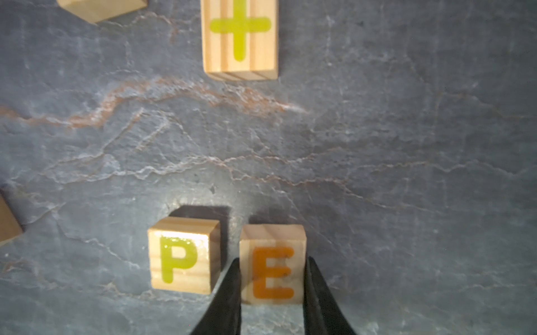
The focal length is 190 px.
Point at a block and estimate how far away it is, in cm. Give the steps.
Location: (271, 244)
Edges: (240, 264), (304, 264)
Size in pixels = 304 - 240 = 64 px
Physical size ~ 2.9 cm
Distance = focal length * physical size / size in pixels = 190 * 2.9 / 64 = 8.6 cm
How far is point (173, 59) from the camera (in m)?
0.088
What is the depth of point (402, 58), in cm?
8.0
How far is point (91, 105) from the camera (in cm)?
9.5
